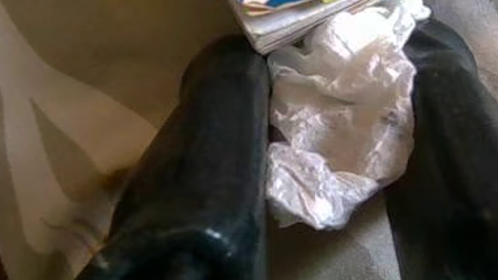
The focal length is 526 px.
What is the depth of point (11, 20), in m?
0.10
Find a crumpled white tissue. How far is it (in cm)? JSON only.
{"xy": [333, 123], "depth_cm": 7.7}
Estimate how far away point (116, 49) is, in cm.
9.5
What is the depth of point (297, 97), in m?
0.08
